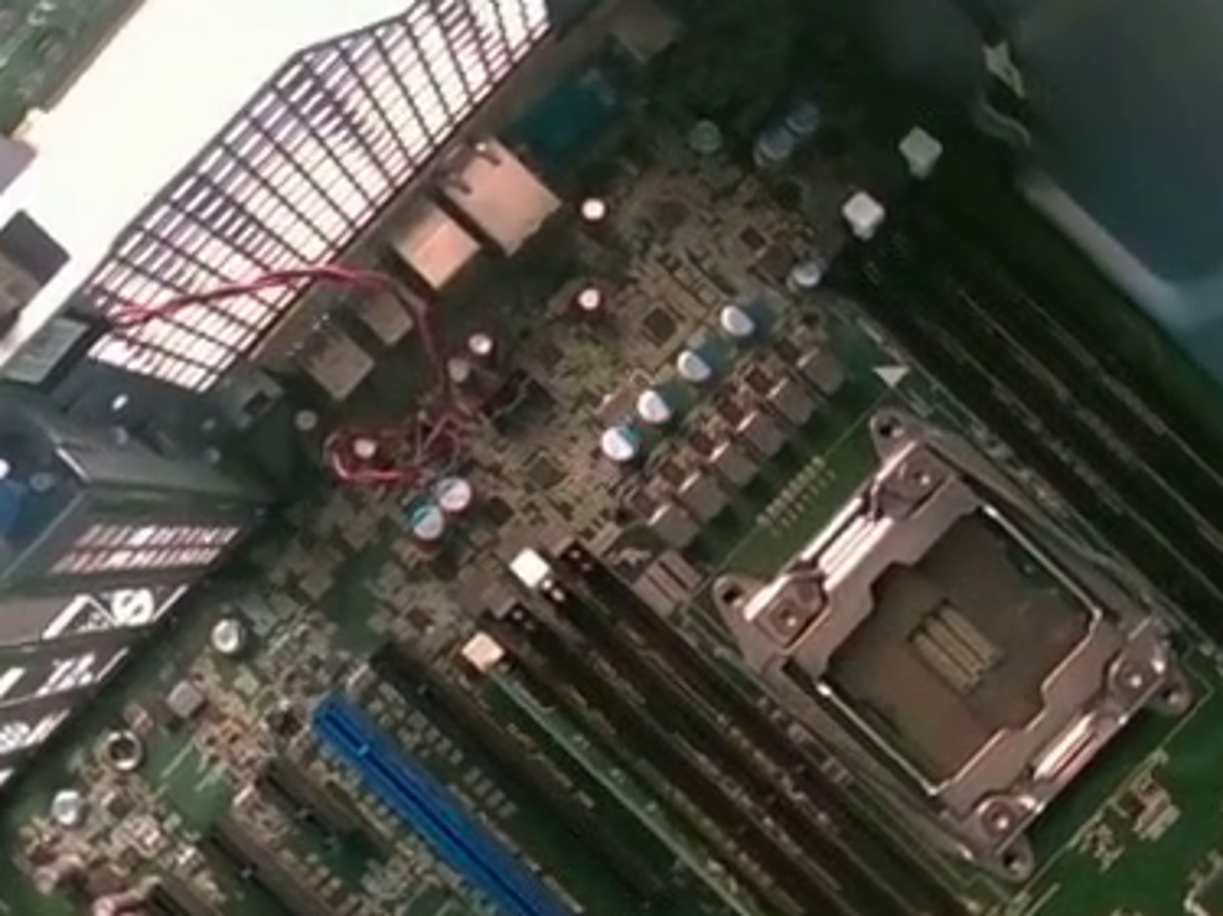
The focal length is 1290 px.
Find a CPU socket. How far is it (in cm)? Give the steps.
Location: (966, 653)
Edges: (828, 524), (1083, 767)
Apparent span = sqrt((1083 - 828)**2 + (767 - 524)**2) = 352 px
True span ~ 8.4 cm
Distance from the camera = focal length * true span / apparent span = 1290 * 8.4 / 352 = 30.8 cm
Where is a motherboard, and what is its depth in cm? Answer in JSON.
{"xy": [813, 620], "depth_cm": 30.6}
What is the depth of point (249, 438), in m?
0.31
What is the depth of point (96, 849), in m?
0.32
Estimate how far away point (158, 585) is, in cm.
28.6
